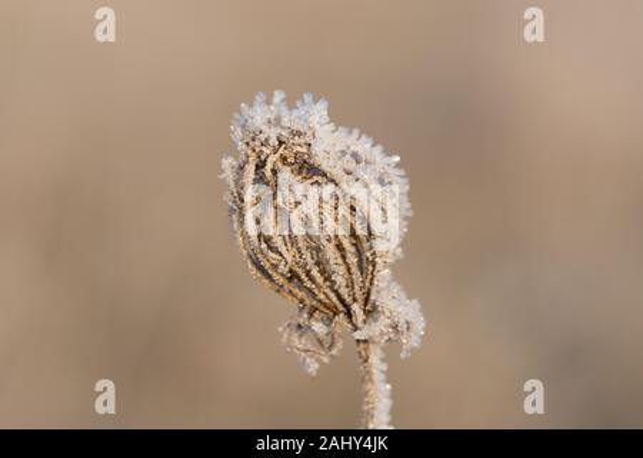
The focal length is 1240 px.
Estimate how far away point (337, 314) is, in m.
0.230
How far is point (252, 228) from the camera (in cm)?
22.3
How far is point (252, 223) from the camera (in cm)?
22.3
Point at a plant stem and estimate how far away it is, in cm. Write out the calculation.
Position in the image: (375, 387)
Opposite edges: (367, 341), (379, 428)
Size in pixels = sqrt((379 - 367)^2 + (428 - 341)^2) = 88 px
Physical size ≈ 1.6 cm
Distance = focal length * physical size / size in pixels = 1240 * 1.6 / 88 = 22.5 cm
